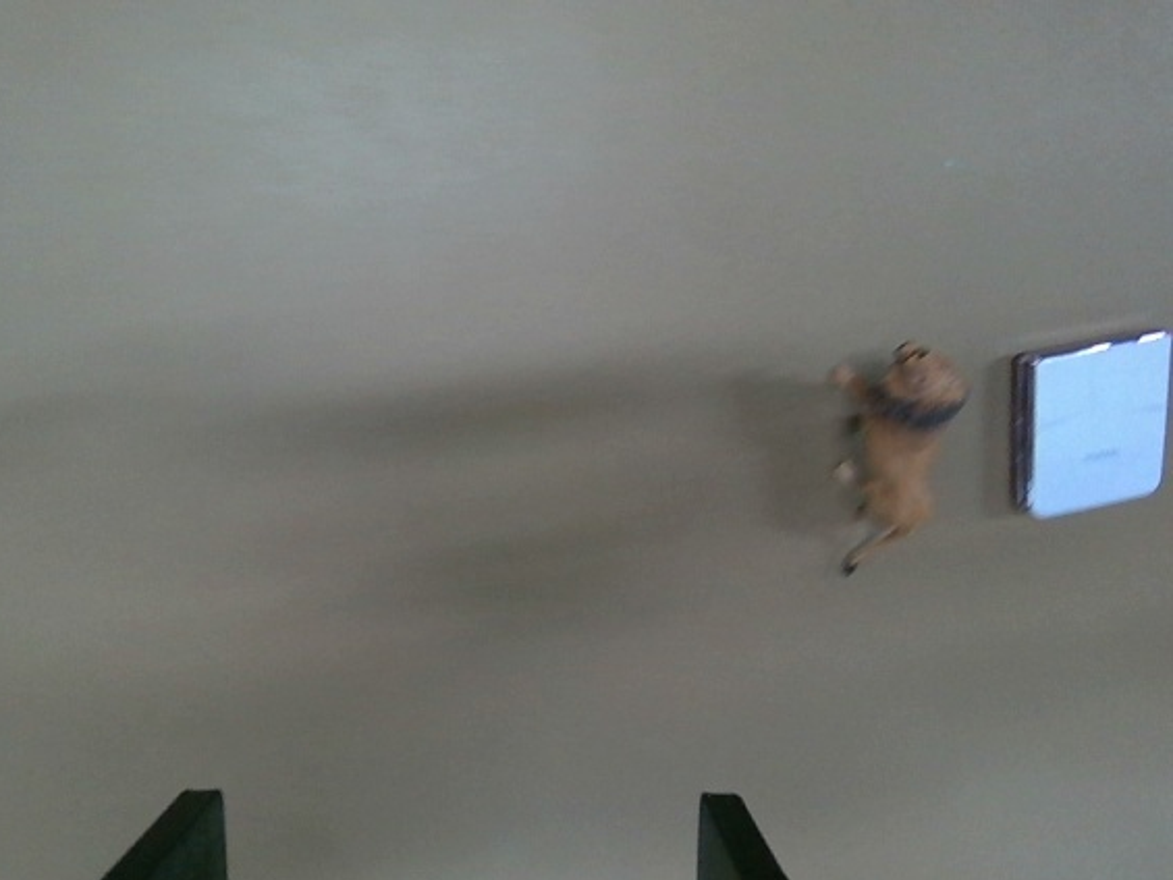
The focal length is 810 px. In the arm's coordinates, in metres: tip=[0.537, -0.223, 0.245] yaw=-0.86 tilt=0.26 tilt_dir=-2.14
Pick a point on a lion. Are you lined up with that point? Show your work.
Lion: pixel (899, 447)
Where the gripper would land: (455, 468)
Gap right in the picture ~ 0.206 m
Gap up in the picture ~ 0.014 m
Picture right, in the arm's axes = (cos(yaw), sin(yaw)) = (cos(-0.86), sin(-0.86)) = (0.652, -0.758)
Picture up, in the arm's axes = (-sin(yaw), cos(yaw)) = (0.758, 0.652)
Move = gap right * picture right + gap up * picture up = 0.206 * (0.652, -0.758) + 0.014 * (0.758, 0.652) = (0.145, -0.147) m
New position = tip + move = (0.537, -0.223) + (0.145, -0.147) = (0.682, -0.370) m
Distance to move = sqrt(0.145**2 + (-0.147)**2) = 0.206 m
Lined up (within 0.02 m)? 0.206 >= 0.02, so no
